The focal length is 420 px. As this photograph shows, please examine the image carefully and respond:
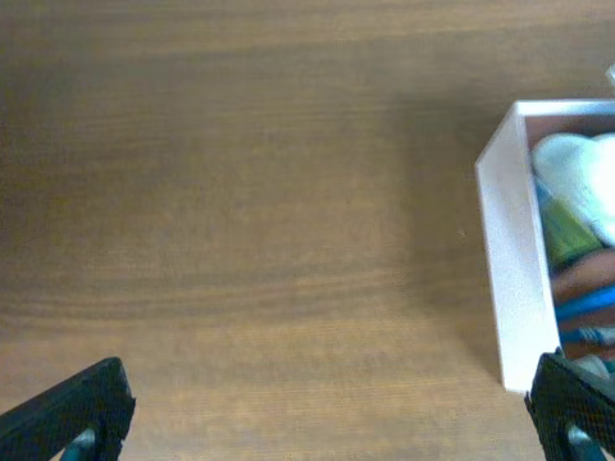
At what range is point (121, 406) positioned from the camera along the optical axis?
94 mm

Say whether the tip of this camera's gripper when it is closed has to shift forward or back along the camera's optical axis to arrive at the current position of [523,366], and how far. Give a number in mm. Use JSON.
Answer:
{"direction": "forward", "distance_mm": 173}

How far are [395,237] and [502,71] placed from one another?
8.03 inches

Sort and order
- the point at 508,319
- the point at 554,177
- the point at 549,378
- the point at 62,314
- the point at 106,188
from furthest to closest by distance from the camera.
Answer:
the point at 106,188, the point at 62,314, the point at 508,319, the point at 554,177, the point at 549,378

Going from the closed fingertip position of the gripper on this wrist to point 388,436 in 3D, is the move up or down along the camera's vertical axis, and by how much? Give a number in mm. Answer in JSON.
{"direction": "down", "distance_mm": 116}

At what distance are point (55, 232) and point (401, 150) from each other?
12.31 inches

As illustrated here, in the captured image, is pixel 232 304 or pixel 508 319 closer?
pixel 508 319

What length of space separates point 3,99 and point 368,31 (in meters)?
0.369

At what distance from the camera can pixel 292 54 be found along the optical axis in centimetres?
41.7

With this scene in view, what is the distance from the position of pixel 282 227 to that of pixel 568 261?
224mm

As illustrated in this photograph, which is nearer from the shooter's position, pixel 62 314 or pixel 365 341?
pixel 365 341

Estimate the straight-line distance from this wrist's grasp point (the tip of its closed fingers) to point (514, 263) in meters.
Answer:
0.232

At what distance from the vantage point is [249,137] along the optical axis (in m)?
0.389

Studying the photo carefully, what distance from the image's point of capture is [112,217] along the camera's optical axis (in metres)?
0.374

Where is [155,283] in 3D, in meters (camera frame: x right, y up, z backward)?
(-0.125, -0.044, -0.351)

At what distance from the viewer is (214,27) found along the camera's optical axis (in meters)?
0.436

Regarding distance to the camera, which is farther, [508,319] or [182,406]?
[182,406]

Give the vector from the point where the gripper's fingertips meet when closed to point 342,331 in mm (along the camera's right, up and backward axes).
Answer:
(23, -45, -231)

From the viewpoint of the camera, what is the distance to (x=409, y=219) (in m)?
0.350

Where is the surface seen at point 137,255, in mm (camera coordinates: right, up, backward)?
(-143, -21, -360)

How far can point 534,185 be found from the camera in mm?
259

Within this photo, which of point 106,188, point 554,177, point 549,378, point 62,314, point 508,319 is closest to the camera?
point 549,378

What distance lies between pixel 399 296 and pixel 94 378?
0.273 m

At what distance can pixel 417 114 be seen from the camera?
1.256 ft

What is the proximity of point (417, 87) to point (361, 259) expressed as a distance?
17.9 centimetres

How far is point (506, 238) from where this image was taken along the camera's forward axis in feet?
0.974

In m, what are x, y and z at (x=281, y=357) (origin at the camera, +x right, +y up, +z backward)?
(-0.020, -0.099, -0.323)
